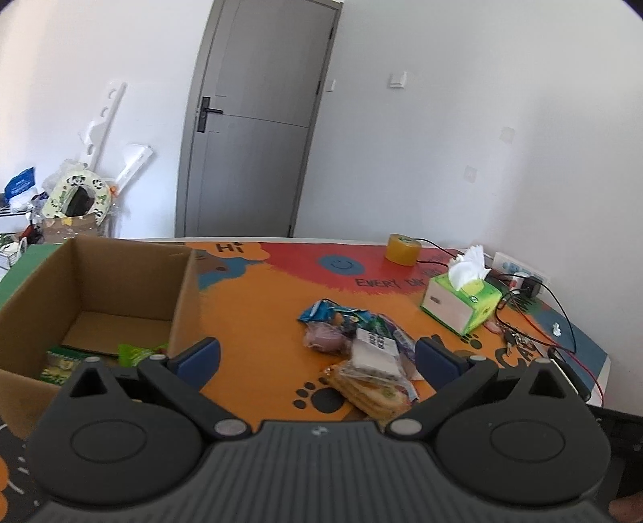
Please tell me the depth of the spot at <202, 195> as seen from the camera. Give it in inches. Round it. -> 70 in
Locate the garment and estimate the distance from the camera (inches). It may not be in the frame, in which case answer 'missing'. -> missing
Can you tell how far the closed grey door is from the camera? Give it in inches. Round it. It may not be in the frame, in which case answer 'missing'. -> 67 in
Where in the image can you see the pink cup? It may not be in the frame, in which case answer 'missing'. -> missing
